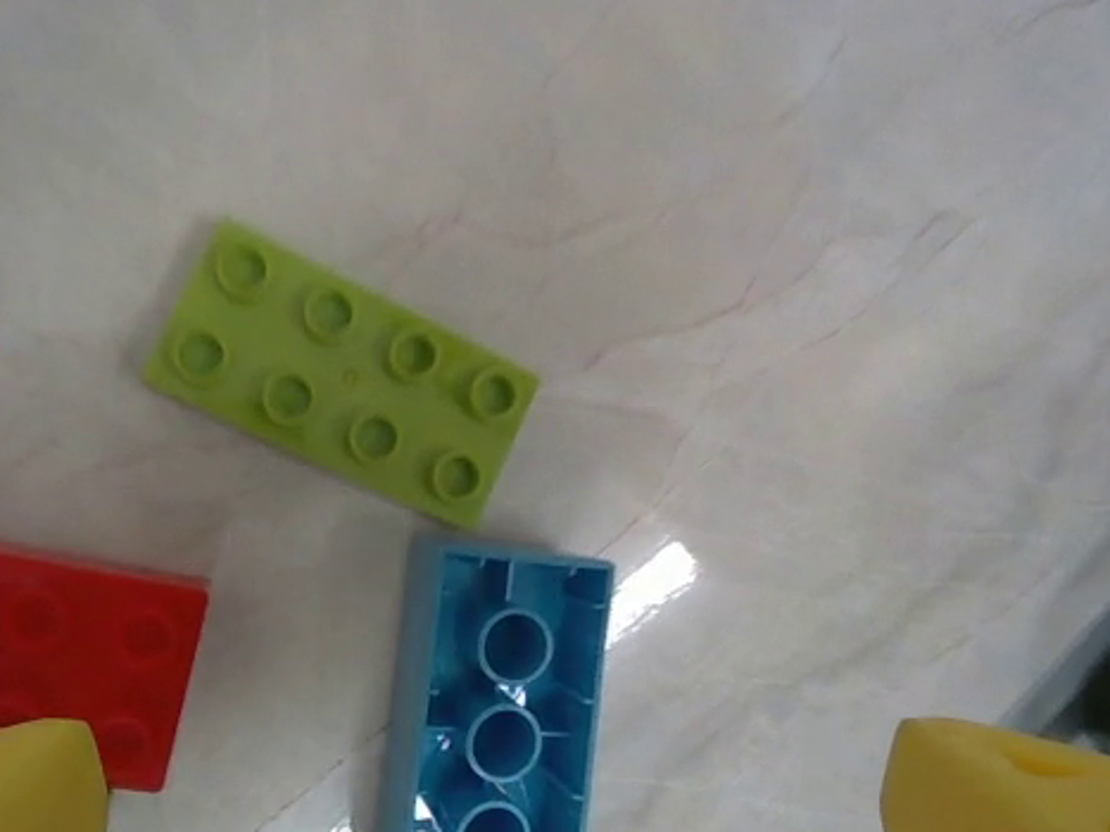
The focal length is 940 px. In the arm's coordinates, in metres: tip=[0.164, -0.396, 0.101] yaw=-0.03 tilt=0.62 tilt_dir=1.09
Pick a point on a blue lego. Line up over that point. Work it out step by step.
Blue lego: pixel (502, 638)
Spot straight below the gripper: (357, 650)
Error right in the image ≈ 0.023 m
Error up in the image ≈ 0.004 m
Image right, in the arm's axes = (cos(yaw), sin(yaw)) = (cos(-0.03), sin(-0.03)) = (1.000, -0.030)
Image up, in the arm's axes = (-sin(yaw), cos(yaw)) = (0.030, 1.000)
Move = error right × image right + error up × image up = 0.023 × (1.000, -0.030) + 0.004 × (0.030, 1.000) = (0.023, 0.003) m
New position = tip + move = (0.164, -0.396) + (0.023, 0.003) = (0.187, -0.393) m
Distance to move = √(0.023² + 0.003²) = 0.023 m
Lined up before moving (within 0.02 m)? 0.023 ≥ 0.02, so no
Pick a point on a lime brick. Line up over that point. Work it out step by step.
Lime brick: pixel (279, 348)
Spot straight below the gripper: (357, 650)
Error right in the image ≈ -0.016 m
Error up in the image ≈ 0.054 m
Image right, in the arm's axes = (cos(yaw), sin(yaw)) = (cos(-0.03), sin(-0.03)) = (1.000, -0.030)
Image up, in the arm's axes = (-sin(yaw), cos(yaw)) = (0.030, 1.000)
Move = error right × image right + error up × image up = -0.016 × (1.000, -0.030) + 0.054 × (0.030, 1.000) = (-0.014, 0.054) m
New position = tip + move = (0.164, -0.396) + (-0.014, 0.054) = (0.150, -0.342) m
Distance to move = √((-0.014)² + 0.054²) = 0.056 m
Lined up before moving (within 0.02 m)? 0.056 ≥ 0.02, so no
